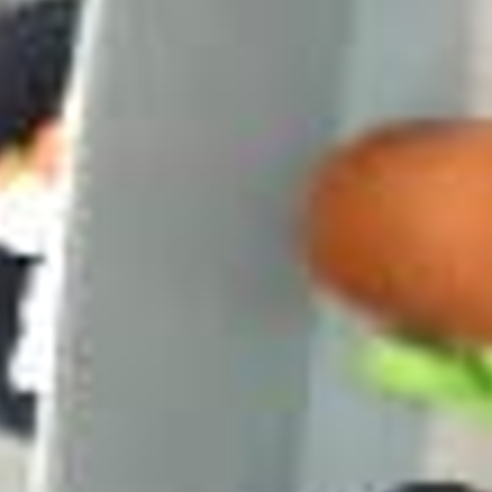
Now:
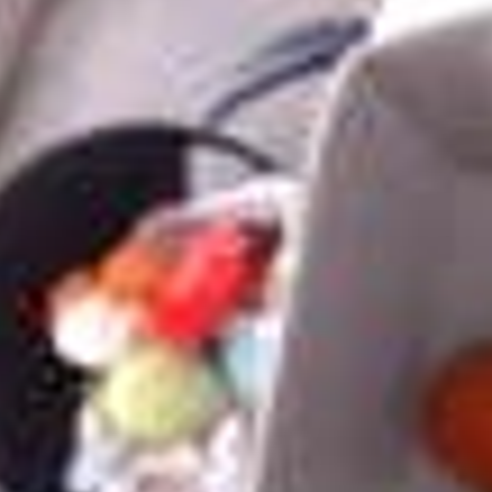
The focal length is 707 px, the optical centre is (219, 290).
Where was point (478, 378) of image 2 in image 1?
[362, 175]
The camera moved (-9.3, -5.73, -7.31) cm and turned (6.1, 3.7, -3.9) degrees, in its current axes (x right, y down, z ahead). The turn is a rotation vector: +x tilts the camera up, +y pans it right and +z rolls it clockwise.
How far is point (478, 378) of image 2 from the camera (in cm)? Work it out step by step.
Same point in image 1: (362, 175)
Lens distortion: too large to triangulate
Depth by eye ≈ 34.9 cm
